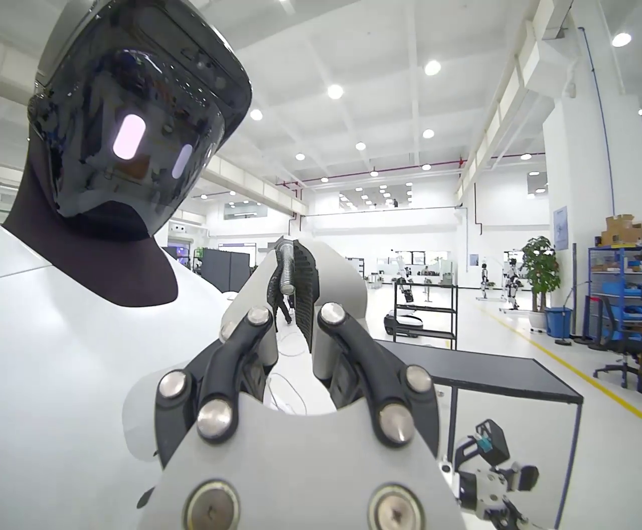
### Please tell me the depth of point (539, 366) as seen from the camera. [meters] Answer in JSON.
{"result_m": 0.82}

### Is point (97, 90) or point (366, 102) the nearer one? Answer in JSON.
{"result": "point (97, 90)"}

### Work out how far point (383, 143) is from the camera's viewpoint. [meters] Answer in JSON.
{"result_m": 5.51}

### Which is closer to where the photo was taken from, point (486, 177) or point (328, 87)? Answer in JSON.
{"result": "point (328, 87)"}

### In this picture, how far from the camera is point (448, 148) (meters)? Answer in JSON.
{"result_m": 5.94}

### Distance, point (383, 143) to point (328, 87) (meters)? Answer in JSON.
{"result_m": 2.05}

